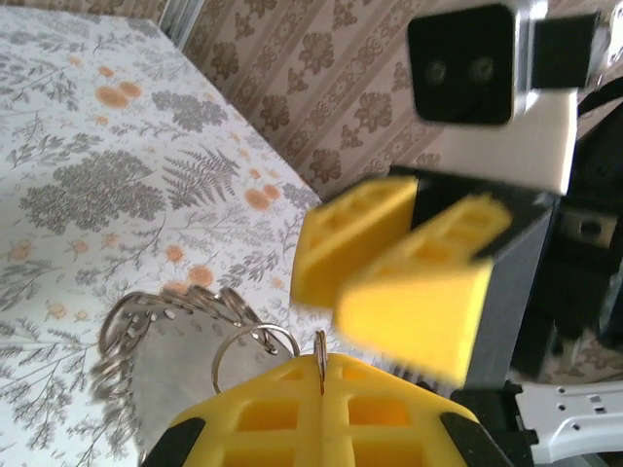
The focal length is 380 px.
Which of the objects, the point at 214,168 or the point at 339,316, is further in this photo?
the point at 214,168

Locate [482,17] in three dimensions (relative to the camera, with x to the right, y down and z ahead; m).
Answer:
(0.054, -0.071, 0.122)

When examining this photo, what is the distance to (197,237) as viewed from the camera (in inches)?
18.07

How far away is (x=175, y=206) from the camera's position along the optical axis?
1.535 feet

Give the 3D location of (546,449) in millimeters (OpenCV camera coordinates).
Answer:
(213, 198, 345)

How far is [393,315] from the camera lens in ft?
0.32

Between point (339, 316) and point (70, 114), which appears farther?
point (70, 114)

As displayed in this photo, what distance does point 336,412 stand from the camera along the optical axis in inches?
2.56

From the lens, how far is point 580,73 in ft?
0.40

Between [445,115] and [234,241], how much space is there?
0.38m

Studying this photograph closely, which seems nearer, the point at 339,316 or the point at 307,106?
the point at 339,316

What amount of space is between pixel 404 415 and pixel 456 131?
12.9cm

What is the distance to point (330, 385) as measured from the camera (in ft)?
0.24

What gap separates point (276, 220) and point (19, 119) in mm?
326

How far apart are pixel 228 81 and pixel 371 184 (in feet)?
2.26

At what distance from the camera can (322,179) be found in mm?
732

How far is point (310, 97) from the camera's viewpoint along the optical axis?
0.68 metres
